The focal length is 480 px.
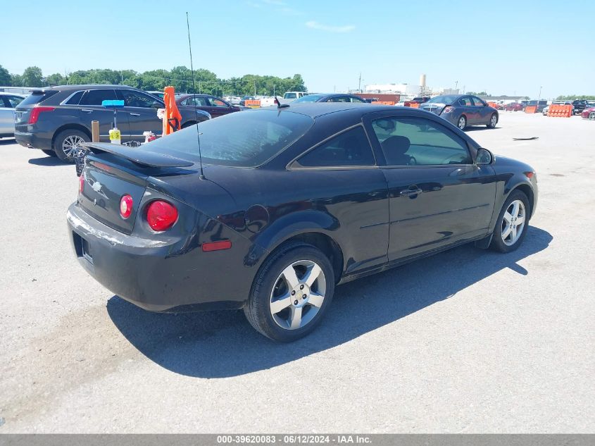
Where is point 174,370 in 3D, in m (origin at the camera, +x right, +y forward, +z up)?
(-0.76, 2.99, -0.92)

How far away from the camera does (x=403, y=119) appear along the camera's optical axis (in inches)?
165

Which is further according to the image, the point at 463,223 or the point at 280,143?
the point at 463,223

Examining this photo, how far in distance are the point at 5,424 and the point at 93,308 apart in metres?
1.33

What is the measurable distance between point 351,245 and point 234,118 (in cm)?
154

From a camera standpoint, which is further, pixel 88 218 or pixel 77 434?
pixel 88 218

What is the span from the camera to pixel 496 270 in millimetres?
4801

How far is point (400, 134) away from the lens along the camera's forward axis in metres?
4.13

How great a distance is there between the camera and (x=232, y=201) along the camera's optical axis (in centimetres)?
293

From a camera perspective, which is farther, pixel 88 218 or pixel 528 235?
pixel 528 235

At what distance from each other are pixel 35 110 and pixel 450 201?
370 inches

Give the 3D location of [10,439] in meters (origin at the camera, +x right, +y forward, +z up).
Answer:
(-1.41, 2.37, -1.06)

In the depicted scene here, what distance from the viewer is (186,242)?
2.78 m

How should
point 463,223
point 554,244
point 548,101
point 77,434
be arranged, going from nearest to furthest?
1. point 77,434
2. point 463,223
3. point 554,244
4. point 548,101

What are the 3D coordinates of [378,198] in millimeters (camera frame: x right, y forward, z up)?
(616, 3666, 188)

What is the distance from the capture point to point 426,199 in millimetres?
4035

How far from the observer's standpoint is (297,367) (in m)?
3.07

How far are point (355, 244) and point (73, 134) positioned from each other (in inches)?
360

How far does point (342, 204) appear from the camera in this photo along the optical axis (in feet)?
11.3

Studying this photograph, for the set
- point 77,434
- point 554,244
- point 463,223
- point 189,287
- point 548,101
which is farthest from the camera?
point 548,101

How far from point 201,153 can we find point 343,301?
5.53ft

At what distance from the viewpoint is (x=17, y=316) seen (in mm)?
3574

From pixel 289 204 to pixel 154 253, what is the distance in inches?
35.7
